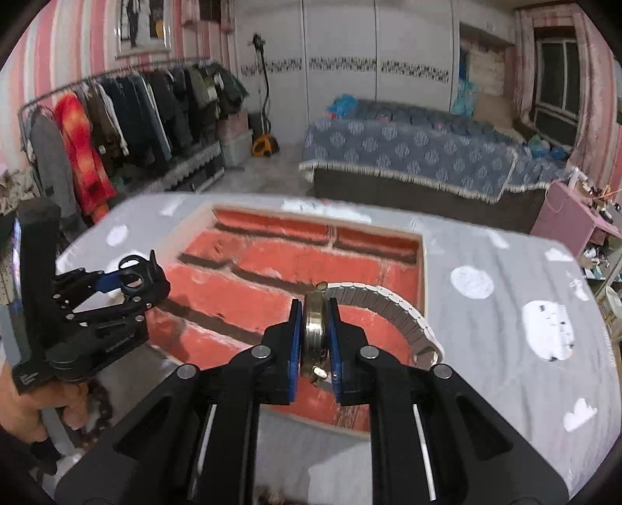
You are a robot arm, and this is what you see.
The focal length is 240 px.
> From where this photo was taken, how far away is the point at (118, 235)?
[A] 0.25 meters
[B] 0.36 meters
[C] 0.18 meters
[B] 0.36 meters
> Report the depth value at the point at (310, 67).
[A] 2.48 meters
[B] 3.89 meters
[A] 2.48 meters
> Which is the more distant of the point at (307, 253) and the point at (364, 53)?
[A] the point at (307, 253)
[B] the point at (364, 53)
[B] the point at (364, 53)
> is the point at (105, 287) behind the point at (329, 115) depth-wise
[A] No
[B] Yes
[A] No
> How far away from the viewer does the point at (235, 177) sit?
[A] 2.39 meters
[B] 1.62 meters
[A] 2.39 meters
